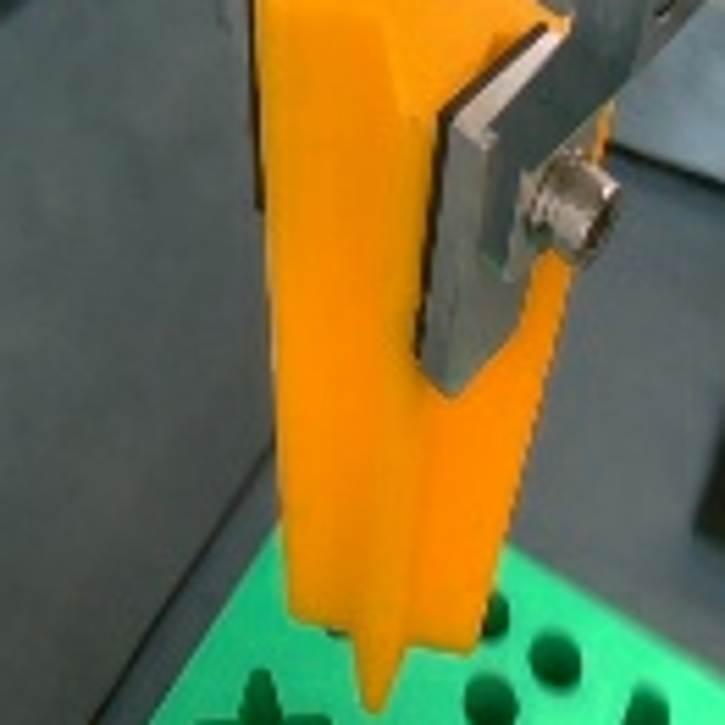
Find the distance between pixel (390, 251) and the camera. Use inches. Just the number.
6
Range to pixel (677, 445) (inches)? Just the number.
19
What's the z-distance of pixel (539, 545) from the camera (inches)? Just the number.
17
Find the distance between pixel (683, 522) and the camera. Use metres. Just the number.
0.45
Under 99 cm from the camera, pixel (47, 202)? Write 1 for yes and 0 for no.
1
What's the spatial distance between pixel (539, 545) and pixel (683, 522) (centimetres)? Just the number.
8
